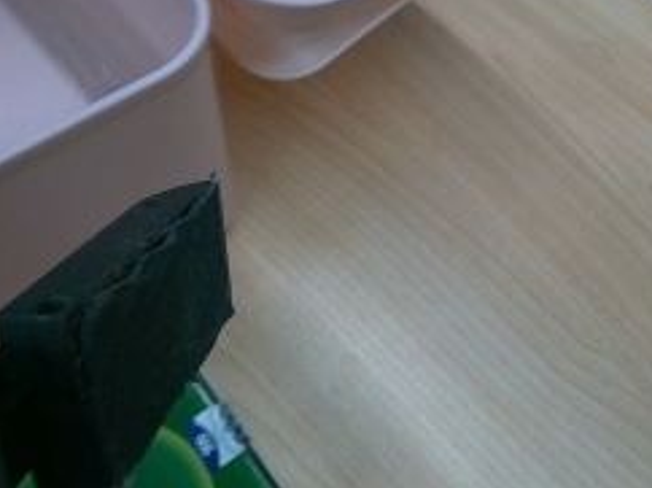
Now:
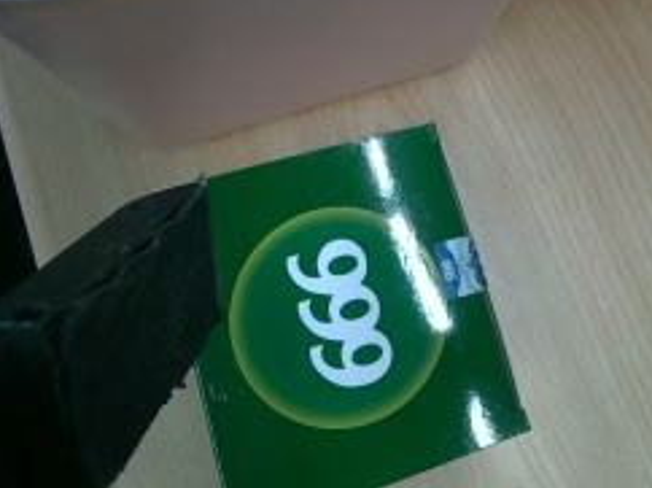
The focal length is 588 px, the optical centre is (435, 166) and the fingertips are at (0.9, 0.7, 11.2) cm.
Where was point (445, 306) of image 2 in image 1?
[212, 478]
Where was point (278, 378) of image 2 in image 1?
out of view
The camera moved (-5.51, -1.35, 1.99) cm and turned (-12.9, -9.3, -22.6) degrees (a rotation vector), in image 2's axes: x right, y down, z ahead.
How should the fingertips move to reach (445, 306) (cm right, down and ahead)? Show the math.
In image 1: (212, 478)
Lens distortion: small
Corrected for the turn = (212, 478) rotated by (12.9, 9.3, 22.6) degrees = (260, 239)
Disparity in x = 260 - 445 = -185 px
Pixels from centre = 260 - 435 = -175 px
Depth = (focal length · move right - pixels from centre · move ahead) / disparity = (588 · (-5.51) - (-175) · 1.99) / (-185) = (-3239.88 - (-348.25)) / (-185) = -2891.63 / (-185) = 15.6 cm
Right of the camera = (x - centre x) · depth / focal length = (445 - 435) · 15.6 / 588 = 0.3 cm
Down from the camera = (y - centre y) · depth / focal length = (306 - 166) · 15.6 / 588 = 3.7 cm
From the fingertips = (right, down, depth) - fingertips = (0.3, 3.7, 15.6) - (0.9, 0.7, 11.2) = (-0.6, 3.0, 4.4) cm
If I closed now, would that point be between the fingertips? no
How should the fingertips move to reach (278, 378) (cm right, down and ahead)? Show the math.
In image 1: out of view, so can't triangulate
Depth by eye ≈ 14.1 cm
Right of the camera = (x - centre x) · depth / focal length = (278 - 435) · 14.1 / 588 = -3.8 cm
Down from the camera = (y - centre y) · depth / focal length = (378 - 166) · 14.1 / 588 = 5.1 cm
From the fingertips = (right, down, depth) - fingertips = (-3.8, 5.1, 14.1) - (0.9, 0.7, 11.2) = (-4.7, 4.4, 2.9) cm
If I closed now, would that point be between the fingertips? no
